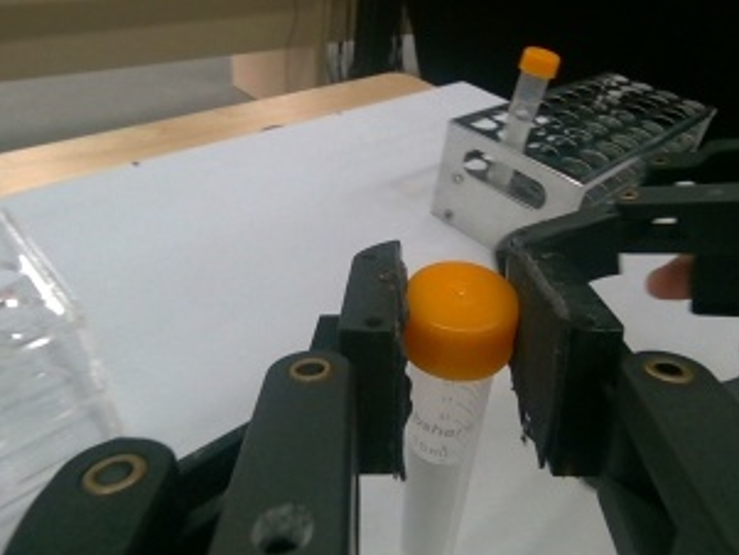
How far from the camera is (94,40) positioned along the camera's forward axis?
1387 millimetres

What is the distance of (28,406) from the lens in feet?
0.646

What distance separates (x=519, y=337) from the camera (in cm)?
9.7

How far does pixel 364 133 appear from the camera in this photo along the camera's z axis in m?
0.493

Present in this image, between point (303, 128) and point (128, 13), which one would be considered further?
point (128, 13)

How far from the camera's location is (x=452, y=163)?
364 millimetres

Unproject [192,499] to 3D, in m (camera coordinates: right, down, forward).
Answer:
(-0.021, 0.027, 0.066)

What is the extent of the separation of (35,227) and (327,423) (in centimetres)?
34.2

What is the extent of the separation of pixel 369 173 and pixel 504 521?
29.3 centimetres

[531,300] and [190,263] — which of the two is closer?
[531,300]

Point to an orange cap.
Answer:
[462,318]

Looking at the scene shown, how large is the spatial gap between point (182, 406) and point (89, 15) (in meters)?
1.443

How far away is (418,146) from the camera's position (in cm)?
48.4

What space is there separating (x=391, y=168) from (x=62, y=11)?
1269 mm

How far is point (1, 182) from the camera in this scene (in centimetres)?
40.4

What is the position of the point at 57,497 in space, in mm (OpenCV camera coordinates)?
(-32, 22, 56)

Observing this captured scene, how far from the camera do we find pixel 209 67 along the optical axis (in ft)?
8.070

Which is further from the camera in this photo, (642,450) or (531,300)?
(531,300)
